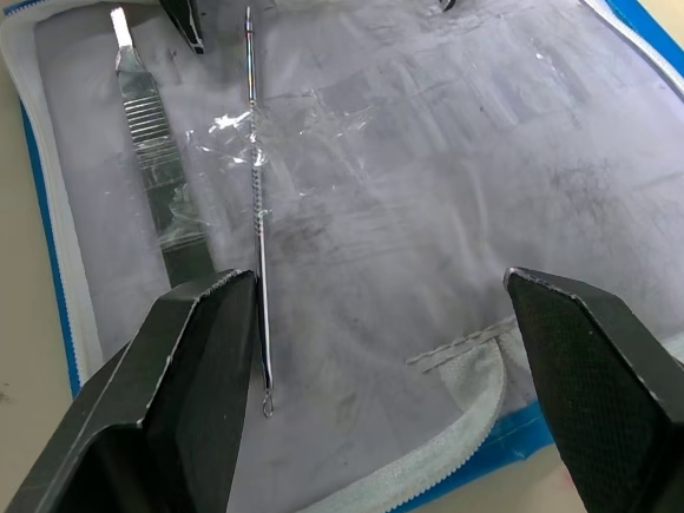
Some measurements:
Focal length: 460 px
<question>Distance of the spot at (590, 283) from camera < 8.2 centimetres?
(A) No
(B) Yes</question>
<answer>A</answer>
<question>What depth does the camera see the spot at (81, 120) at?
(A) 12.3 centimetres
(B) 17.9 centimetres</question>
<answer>A</answer>
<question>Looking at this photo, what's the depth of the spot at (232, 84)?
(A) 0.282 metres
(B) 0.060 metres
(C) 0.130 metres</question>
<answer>C</answer>
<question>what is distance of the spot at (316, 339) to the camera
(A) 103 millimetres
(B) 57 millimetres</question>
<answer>A</answer>
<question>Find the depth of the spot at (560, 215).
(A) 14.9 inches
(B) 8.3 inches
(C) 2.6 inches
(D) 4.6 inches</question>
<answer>D</answer>
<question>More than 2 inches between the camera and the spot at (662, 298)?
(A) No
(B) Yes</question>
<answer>B</answer>
